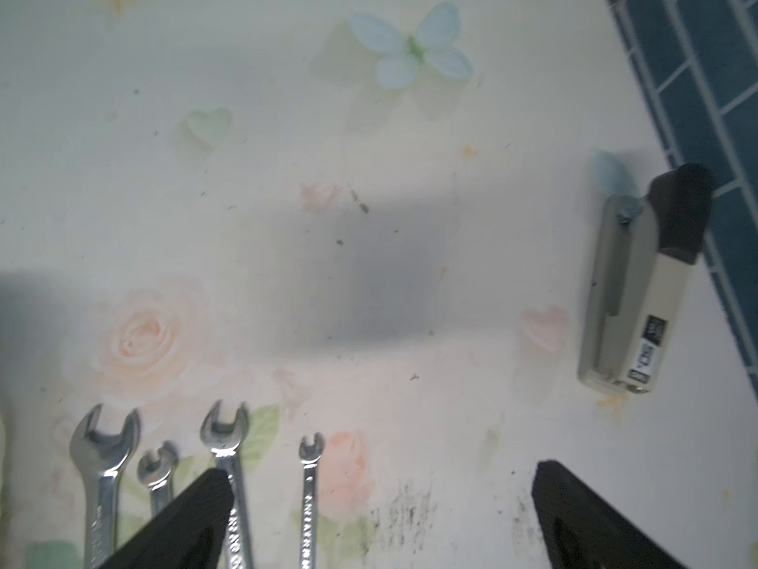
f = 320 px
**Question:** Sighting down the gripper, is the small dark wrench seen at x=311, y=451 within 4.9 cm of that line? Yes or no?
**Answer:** No.

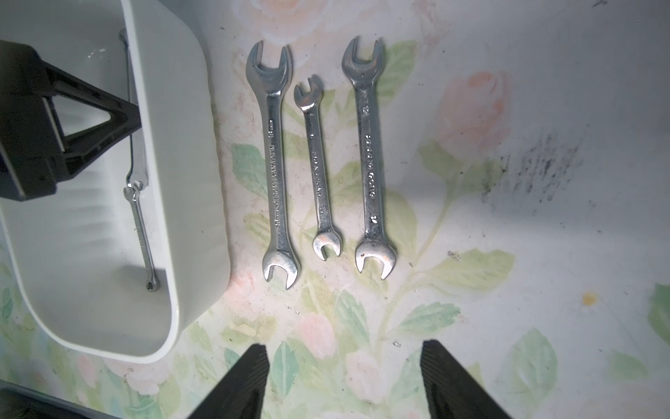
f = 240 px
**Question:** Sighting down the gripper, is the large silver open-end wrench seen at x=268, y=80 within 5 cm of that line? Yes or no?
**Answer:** No.

